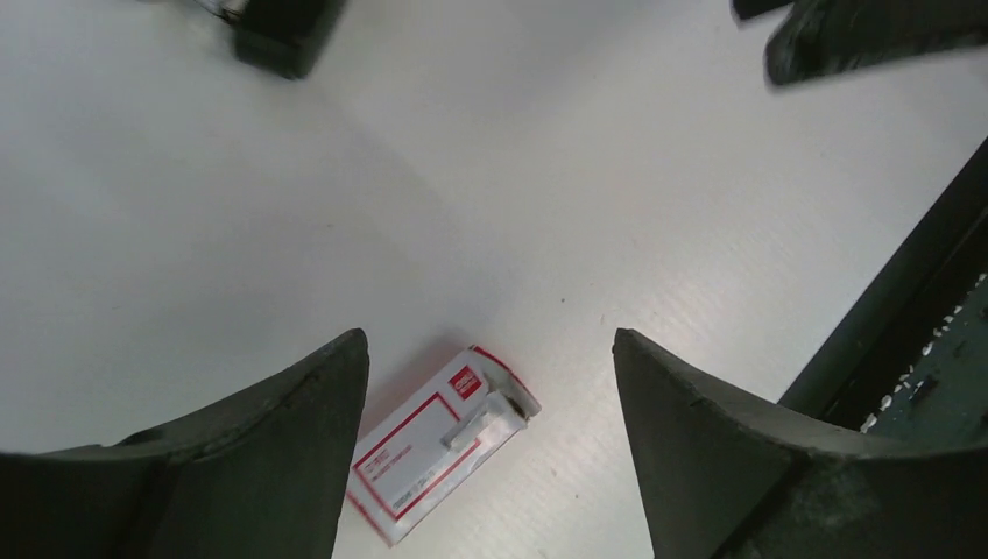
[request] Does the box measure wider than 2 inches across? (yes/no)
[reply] no
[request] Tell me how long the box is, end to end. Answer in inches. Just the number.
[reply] 3.0
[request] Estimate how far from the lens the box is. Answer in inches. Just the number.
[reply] 7.5
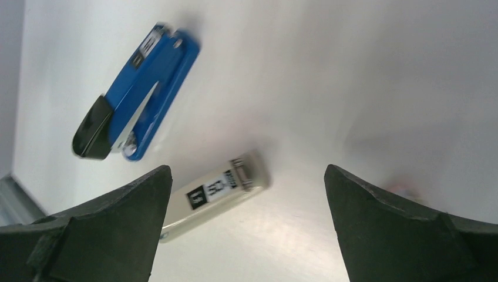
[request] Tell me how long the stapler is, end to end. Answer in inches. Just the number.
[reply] 5.5
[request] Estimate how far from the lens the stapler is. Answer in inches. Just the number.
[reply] 8.9
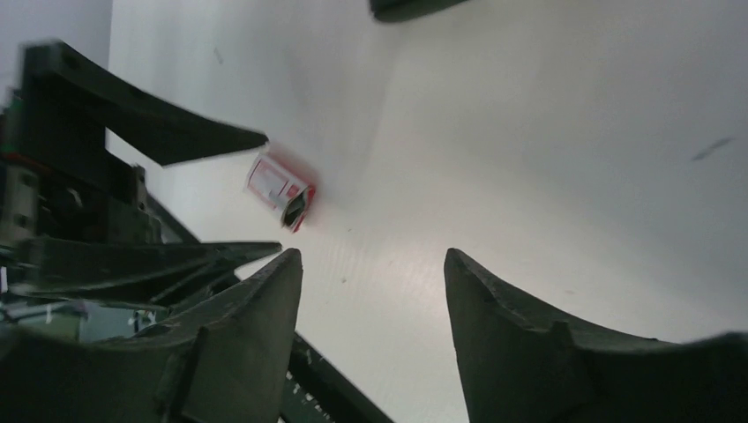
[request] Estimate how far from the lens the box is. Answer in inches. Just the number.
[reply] 11.7
